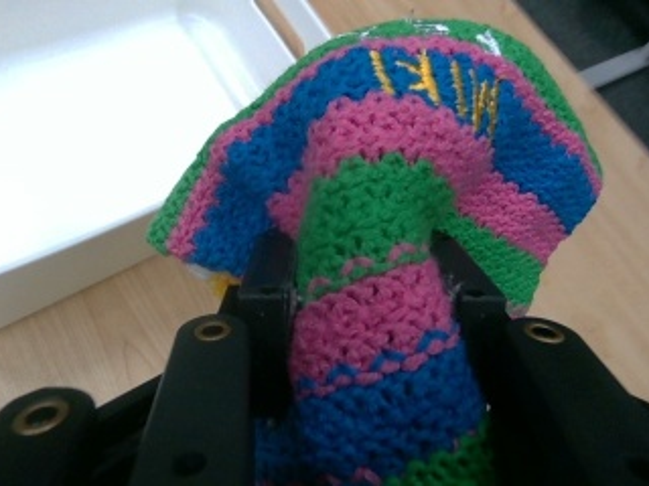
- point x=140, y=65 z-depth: 32.1 centimeters
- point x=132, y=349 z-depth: 25.4 centimeters
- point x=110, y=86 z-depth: 30.9 centimeters
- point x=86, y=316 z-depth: 25.4 centimeters
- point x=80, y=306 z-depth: 25.5 centimeters
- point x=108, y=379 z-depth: 24.5 centimeters
